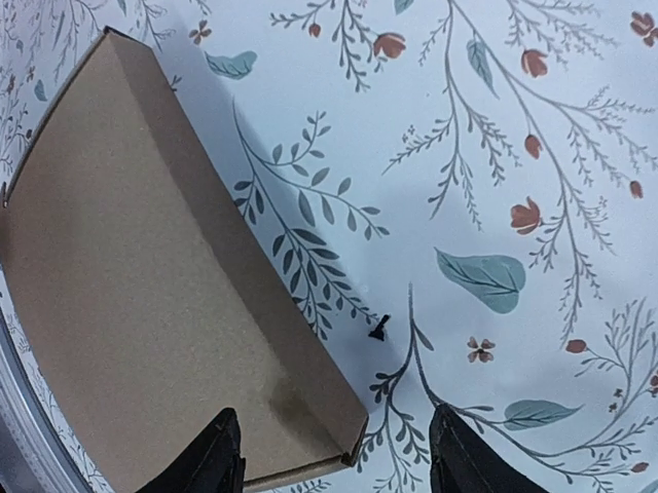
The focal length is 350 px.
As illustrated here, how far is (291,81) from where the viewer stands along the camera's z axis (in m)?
0.124

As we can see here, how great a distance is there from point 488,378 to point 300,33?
0.150 meters

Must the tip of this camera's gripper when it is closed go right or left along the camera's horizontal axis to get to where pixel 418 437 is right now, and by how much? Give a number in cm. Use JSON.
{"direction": "right", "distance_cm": 3.4}

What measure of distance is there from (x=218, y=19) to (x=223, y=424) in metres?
0.159

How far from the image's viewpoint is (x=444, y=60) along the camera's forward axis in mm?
108

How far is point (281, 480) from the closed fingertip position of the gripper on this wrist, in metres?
0.040

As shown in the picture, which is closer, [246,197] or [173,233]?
[173,233]

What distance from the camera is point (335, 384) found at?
4.79 inches

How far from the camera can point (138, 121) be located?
0.362 ft

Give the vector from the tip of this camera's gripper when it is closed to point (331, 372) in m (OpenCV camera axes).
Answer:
(-0.001, -0.005, 0.031)

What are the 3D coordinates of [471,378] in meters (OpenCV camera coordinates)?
(0.052, 0.049, 0.116)

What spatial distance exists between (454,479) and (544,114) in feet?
0.381

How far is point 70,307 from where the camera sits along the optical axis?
0.429 feet

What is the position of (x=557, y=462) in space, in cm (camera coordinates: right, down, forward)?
(9.6, 9.3, 10.7)

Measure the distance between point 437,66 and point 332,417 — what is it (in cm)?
12.6

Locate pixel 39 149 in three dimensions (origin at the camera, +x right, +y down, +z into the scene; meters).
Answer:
(-0.148, -0.048, 0.131)

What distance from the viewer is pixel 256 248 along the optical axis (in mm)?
130

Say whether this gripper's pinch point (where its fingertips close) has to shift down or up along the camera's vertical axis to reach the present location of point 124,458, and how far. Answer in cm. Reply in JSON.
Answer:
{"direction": "down", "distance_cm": 6.1}

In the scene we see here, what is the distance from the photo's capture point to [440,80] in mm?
109

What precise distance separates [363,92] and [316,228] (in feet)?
0.171

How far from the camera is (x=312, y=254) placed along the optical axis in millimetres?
128

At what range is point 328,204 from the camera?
12.5cm

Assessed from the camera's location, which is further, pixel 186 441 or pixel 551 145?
pixel 186 441

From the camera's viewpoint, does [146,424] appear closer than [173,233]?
No

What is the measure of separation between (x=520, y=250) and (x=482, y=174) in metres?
0.029
